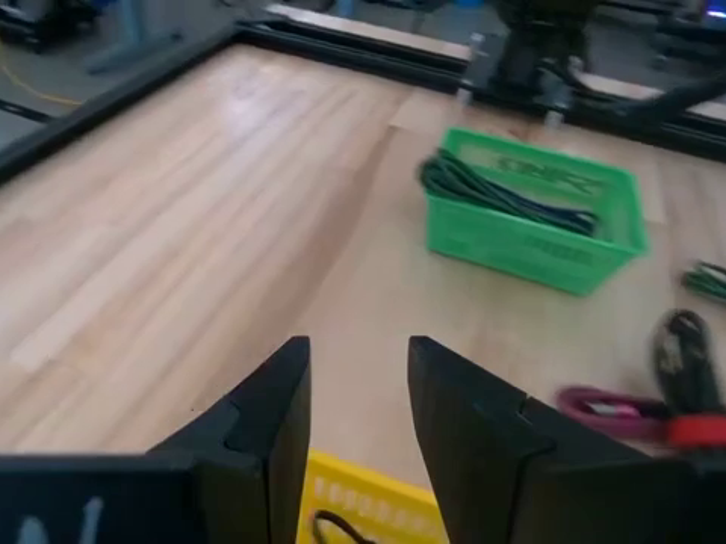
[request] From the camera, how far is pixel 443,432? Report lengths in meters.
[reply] 0.085m
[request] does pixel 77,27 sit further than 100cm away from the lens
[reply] yep
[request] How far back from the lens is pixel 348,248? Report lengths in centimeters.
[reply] 38.1cm
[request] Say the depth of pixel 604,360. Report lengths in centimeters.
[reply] 33.6cm
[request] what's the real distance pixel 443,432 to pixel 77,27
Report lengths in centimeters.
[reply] 336.4cm
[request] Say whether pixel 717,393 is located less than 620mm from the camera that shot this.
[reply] yep
